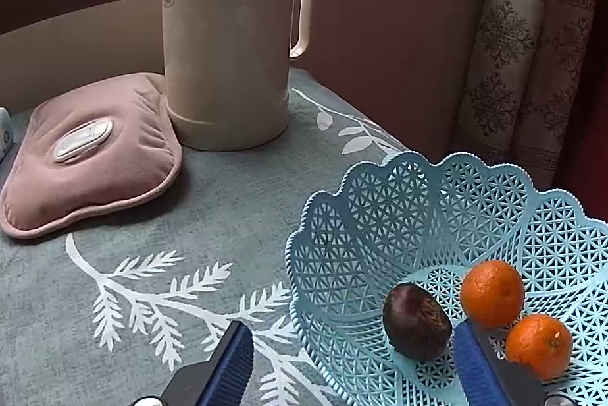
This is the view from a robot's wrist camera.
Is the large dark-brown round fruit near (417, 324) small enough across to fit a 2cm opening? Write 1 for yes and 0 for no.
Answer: 0
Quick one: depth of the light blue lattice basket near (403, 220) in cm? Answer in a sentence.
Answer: The camera is 27.2cm from the light blue lattice basket near (403, 220).
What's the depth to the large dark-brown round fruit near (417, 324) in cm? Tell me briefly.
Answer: It's roughly 19.6cm from the lens.
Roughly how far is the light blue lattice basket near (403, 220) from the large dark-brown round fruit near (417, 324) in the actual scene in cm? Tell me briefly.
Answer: They're about 9.2cm apart.
